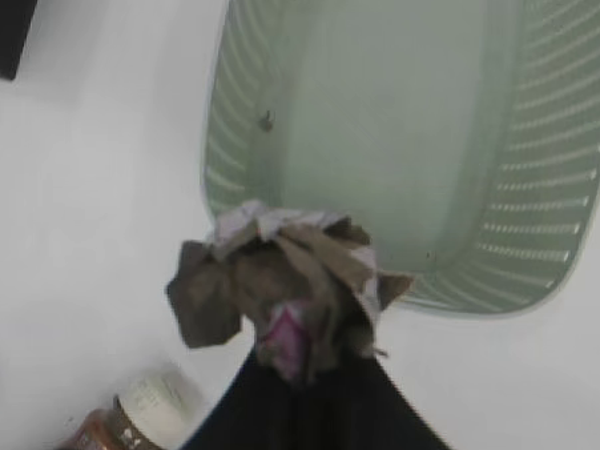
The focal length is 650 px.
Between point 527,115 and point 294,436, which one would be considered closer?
point 294,436

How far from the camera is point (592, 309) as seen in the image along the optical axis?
33.5cm

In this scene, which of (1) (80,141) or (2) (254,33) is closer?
(2) (254,33)

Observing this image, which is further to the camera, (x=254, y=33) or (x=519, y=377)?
(x=519, y=377)

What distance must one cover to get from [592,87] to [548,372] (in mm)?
143

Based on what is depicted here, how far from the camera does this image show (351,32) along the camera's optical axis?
343 mm

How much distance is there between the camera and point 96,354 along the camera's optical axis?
0.322 metres

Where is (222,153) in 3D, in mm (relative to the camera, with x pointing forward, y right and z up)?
(279, -33, 31)

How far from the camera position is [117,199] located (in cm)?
32.7

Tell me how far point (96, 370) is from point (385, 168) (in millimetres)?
175

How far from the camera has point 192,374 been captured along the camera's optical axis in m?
0.323

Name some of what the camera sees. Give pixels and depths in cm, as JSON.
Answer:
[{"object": "green basket", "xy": [414, 107], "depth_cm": 34.2}]

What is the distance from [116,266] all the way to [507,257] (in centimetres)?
18.7

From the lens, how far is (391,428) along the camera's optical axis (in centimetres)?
8.2

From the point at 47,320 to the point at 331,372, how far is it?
0.259 metres

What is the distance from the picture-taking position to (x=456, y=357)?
330 millimetres

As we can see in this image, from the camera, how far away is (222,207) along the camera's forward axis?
268 millimetres

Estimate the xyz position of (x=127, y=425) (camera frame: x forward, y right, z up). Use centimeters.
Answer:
(28.2, -7.3, -8.4)
